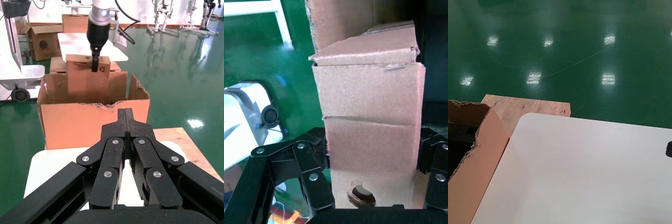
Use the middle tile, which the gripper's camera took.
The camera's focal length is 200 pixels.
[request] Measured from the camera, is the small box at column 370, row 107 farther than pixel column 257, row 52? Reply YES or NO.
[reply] NO
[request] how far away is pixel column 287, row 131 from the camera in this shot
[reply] It's roughly 192.6 cm from the lens.
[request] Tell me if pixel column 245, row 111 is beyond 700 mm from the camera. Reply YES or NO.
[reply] YES
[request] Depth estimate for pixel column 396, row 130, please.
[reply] The camera is 11.7 cm from pixel column 396, row 130.
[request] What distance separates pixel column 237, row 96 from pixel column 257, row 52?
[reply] Just about 38.6 cm.
